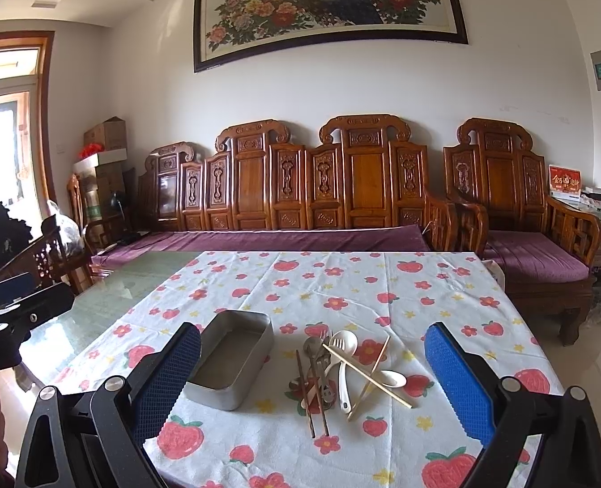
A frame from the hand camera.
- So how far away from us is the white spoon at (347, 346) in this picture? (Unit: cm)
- 46.5cm
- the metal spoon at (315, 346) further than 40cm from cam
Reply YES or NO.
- YES
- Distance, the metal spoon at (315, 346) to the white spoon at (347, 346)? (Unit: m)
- 0.064m
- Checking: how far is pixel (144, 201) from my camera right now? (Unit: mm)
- 1952mm
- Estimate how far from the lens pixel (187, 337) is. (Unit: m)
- 0.100m
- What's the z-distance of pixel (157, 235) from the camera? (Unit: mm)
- 1811mm
